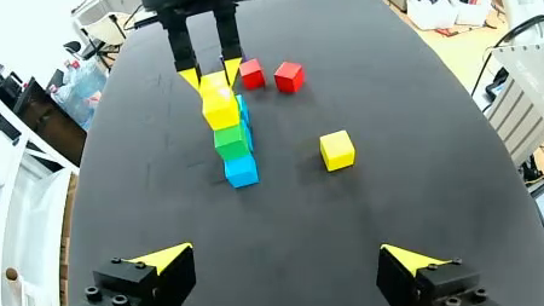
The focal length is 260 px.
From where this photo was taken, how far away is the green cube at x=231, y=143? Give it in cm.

26.2 cm

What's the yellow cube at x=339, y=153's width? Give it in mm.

35 mm

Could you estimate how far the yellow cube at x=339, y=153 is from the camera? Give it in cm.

26.9 cm

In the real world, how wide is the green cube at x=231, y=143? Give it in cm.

3.5 cm

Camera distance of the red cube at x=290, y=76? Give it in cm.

34.0 cm

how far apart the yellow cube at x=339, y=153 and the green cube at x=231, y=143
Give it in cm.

11.4 cm

